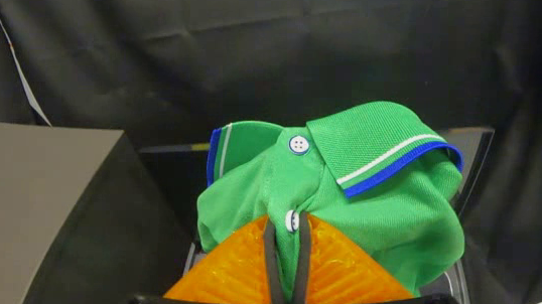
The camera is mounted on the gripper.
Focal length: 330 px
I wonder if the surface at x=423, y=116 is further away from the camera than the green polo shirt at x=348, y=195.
Yep

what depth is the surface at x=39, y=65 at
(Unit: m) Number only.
0.793

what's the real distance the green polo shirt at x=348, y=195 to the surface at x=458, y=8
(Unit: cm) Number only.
82.6

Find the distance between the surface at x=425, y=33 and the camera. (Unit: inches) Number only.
28.8

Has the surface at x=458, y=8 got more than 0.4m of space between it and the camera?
Yep

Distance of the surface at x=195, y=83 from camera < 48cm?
Nope

